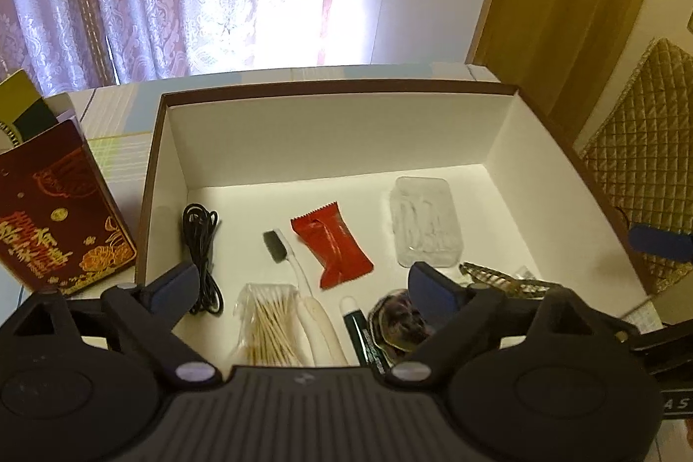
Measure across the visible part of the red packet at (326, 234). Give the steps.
True size ~ 6.9 cm
Edges: (315, 210), (349, 281)
Apparent size = sqrt((349 - 315)**2 + (281 - 210)**2) = 79 px
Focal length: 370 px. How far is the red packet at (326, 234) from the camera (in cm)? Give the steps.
Distance from the camera = focal length * true size / apparent size = 370 * 6.9 / 79 = 32.3 cm
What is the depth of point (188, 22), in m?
1.26
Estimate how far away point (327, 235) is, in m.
0.31
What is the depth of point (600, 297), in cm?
23.2
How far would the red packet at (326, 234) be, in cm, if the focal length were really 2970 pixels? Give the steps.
Distance from the camera = focal length * true size / apparent size = 2970 * 6.9 / 79 = 259.4 cm
